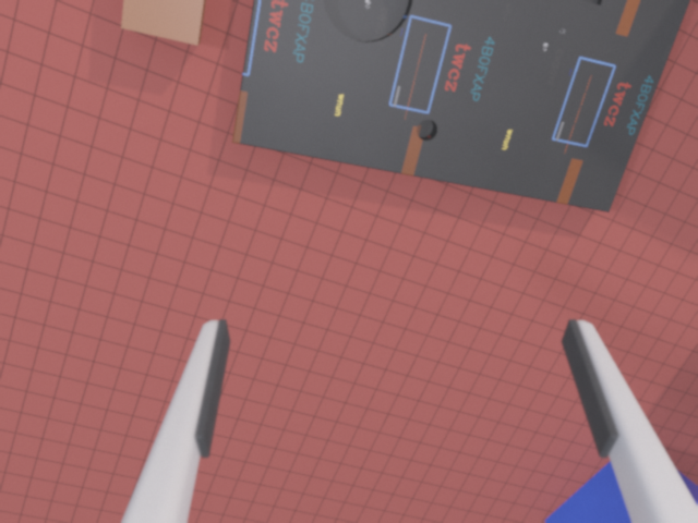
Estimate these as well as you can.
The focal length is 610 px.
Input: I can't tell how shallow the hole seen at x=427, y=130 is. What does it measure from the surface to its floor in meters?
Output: 0.007
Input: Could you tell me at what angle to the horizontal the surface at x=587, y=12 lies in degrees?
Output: 0
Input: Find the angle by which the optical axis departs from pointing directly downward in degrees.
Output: 24
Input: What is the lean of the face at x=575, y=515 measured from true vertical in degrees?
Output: 0
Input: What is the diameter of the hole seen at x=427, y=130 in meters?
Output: 0.008
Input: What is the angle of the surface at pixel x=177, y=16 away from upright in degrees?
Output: 90
